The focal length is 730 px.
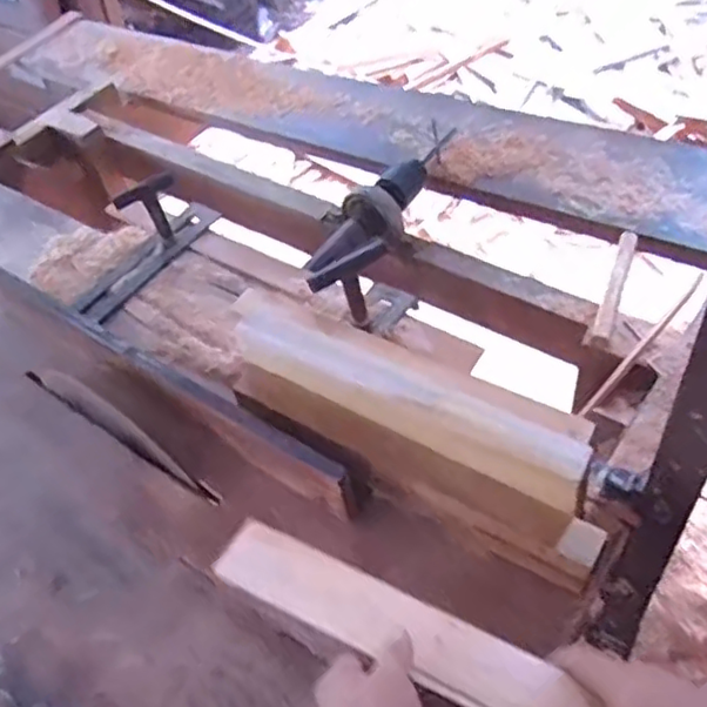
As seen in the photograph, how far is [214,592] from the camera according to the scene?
695mm

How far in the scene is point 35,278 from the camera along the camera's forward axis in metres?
1.009

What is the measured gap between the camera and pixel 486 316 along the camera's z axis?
1039 mm

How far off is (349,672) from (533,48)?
201.0 centimetres

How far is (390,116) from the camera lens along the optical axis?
4.124 feet

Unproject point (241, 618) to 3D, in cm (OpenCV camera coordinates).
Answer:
(-10.5, 24.8, 68.0)

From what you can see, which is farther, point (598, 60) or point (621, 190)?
point (598, 60)

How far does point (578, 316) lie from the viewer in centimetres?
96.4

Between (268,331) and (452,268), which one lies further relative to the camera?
(452,268)

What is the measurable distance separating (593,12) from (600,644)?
6.625 feet

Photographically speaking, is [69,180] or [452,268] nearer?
[452,268]

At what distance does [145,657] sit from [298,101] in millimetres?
1020

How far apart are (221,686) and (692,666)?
0.855 metres

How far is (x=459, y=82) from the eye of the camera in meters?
2.159

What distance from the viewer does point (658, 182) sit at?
3.414 feet

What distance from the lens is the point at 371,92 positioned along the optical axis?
1.322 m

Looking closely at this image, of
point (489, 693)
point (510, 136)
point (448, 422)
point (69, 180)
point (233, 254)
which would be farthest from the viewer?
point (69, 180)

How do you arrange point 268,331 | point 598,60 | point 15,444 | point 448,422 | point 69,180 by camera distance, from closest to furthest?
point 448,422 → point 268,331 → point 15,444 → point 69,180 → point 598,60

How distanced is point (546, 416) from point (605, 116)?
157.7 cm

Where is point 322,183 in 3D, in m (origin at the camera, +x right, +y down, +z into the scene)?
(-0.089, -0.486, 2.081)

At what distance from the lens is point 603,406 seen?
854 millimetres

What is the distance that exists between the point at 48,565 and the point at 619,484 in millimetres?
567

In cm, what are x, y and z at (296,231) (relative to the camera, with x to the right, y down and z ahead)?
(-9.3, -19.9, 119.1)
